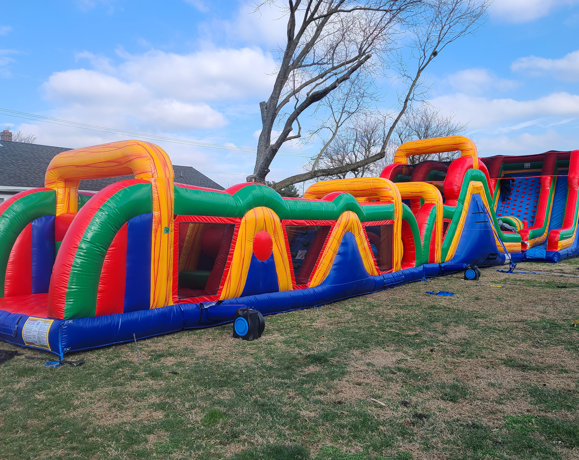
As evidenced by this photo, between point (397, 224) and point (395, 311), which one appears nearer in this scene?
point (395, 311)

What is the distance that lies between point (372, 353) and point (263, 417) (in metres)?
1.79

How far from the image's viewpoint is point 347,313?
20.8 feet

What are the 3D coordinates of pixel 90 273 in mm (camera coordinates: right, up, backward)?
(-1907, -416, -4235)

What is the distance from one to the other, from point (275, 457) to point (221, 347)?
2193 millimetres

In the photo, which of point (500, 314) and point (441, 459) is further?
point (500, 314)

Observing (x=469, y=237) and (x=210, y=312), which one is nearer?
(x=210, y=312)

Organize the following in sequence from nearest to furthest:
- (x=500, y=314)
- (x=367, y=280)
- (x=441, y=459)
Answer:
(x=441, y=459)
(x=500, y=314)
(x=367, y=280)

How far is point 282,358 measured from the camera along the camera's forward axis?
4209 millimetres

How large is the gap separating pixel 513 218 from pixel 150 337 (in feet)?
39.2

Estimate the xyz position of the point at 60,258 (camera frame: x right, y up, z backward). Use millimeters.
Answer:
(-2181, -276, -4208)

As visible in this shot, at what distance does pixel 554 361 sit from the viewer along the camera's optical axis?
162 inches

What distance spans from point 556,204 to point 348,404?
539 inches

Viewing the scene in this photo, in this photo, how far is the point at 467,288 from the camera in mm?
8301

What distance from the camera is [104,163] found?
5282 mm

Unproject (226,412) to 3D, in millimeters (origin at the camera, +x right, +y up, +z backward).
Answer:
(-426, -1240, -3008)

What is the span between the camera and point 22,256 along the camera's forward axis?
5414mm

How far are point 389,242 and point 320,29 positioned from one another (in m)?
9.20

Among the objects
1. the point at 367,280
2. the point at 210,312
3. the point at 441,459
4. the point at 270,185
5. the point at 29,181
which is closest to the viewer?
the point at 441,459

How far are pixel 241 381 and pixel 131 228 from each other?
2.01m

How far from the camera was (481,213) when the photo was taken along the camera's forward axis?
34.9ft

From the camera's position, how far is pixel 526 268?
37.0 ft

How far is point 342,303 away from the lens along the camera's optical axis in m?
7.01
